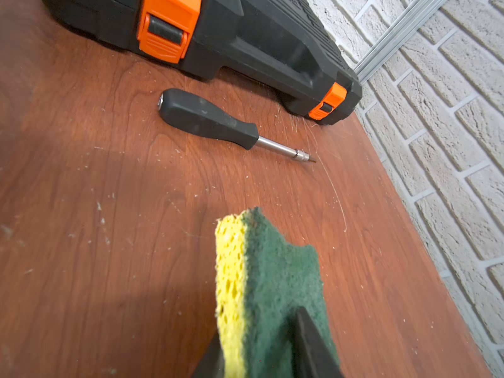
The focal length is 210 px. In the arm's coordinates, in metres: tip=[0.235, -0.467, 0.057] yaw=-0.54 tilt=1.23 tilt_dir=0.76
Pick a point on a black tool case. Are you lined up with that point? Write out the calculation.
Black tool case: pixel (266, 38)
Going straight down, the gripper lands at: (220, 329)
Error right in the image ≈ -0.013 m (measured in the arm's xy plane; from this camera angle, the point appears right of the landing spot)
Error up in the image ≈ 0.257 m
Image right, in the arm's axes = (cos(yaw), sin(yaw)) = (cos(-0.54), sin(-0.54)) = (0.858, -0.514)
Image up, in the arm's axes = (-sin(yaw), cos(yaw)) = (0.514, 0.858)
Move = error right · image right + error up · image up = -0.013 · (0.858, -0.514) + 0.257 · (0.514, 0.858) = (0.121, 0.227) m
Target = tip + move = (0.235, -0.467) + (0.121, 0.227) = (0.356, -0.240) m
Distance to move = √(0.121² + 0.227²) = 0.257 m
Lined up (within 0.02 m)? 0.257 ≥ 0.02, so no
